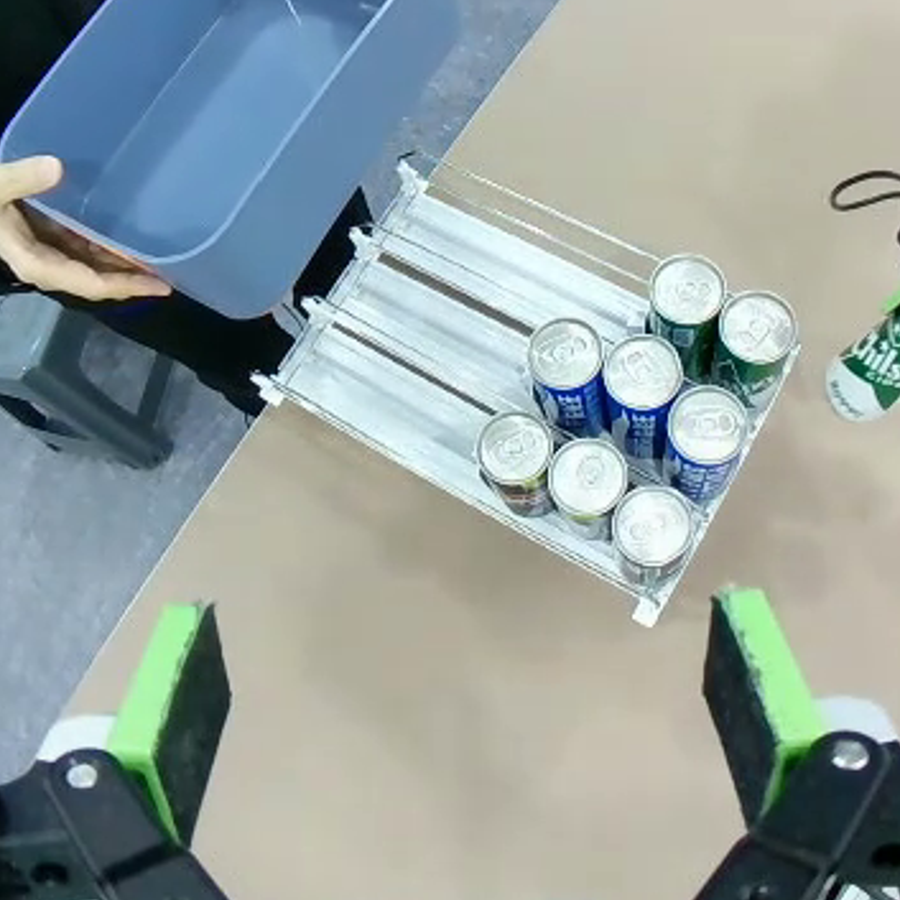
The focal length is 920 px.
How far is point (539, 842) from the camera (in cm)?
60.8
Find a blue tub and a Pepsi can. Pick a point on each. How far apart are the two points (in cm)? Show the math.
Blue tub: pixel (240, 80), depth ≈ 61.5 cm
Pepsi can: pixel (562, 353), depth ≈ 60.2 cm
Difference in the image plane ≈ 29.1 cm
Depth difference = 61.5 - 60.2 = 1.3 cm
Straight-line distance = sqrt(difference in the image plane^2 + depth difference^2) = sqrt(29.1^2 + 1.3^2) = 29.1 cm
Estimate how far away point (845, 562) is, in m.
0.646
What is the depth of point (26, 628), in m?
1.666
